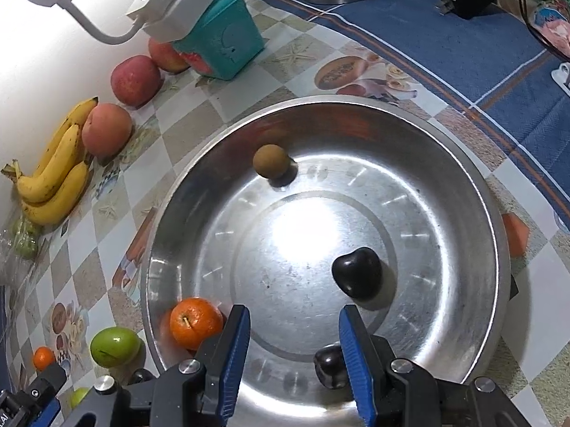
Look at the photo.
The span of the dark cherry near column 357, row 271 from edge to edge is 0.026 metres.
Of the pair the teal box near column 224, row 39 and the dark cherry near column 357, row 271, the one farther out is the teal box.
